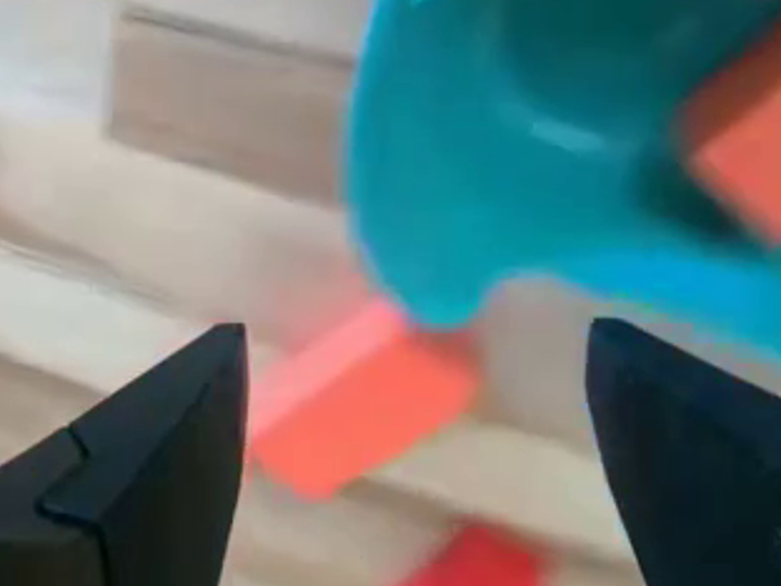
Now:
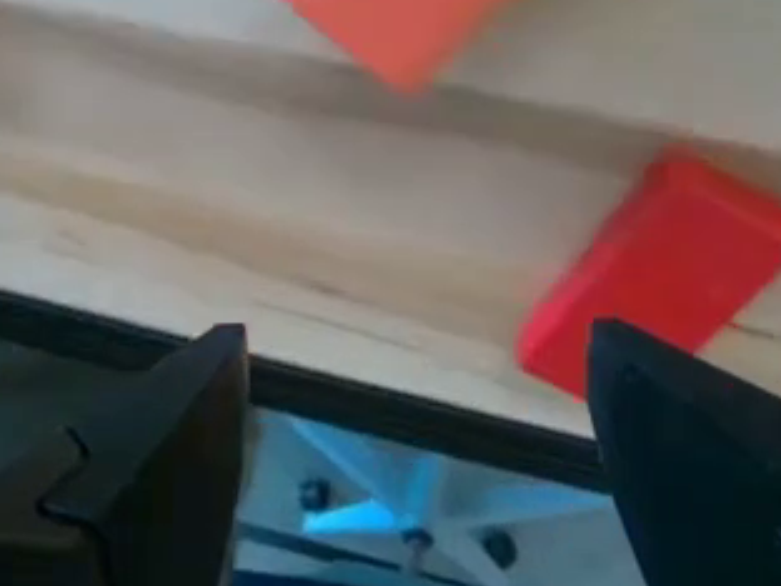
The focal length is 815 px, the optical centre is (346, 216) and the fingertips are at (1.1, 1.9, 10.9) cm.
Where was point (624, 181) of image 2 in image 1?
[438, 536]
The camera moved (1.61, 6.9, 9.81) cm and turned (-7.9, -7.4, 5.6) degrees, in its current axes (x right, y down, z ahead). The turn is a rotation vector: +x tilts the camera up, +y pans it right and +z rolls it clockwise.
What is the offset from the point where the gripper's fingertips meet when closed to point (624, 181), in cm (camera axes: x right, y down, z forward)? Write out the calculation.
Match in image 1: (438, 536)
Lens distortion: small
Corrected for the turn = (438, 536) rotated by (7.9, 7.4, -5.6) degrees = (566, 403)
Disparity in y = 403 - 181 = 222 px
Pixels from centre = 403 - 216 = 187 px
Depth = (focal length * move down - pixels from centre * move ahead) / disparity = (815 * 6.9 - 187 * 9.81) / 222 = (5623.5 - 1834.47) / 222 = 3789.03 / 222 = 17.1 cm
Right of the camera = (x - centre x) * depth / focal length = (624 - 346) * 17.1 / 815 = 5.8 cm
Down from the camera = (y - centre y) * depth / focal length = (181 - 216) * 17.1 / 815 = -0.7 cm
From the fingertips = (right, down, depth) - fingertips = (5.8, -0.7, 17.1) - (1.1, 1.9, 10.9) = (4.7, -2.6, 6.2) cm
Between the fingers? no
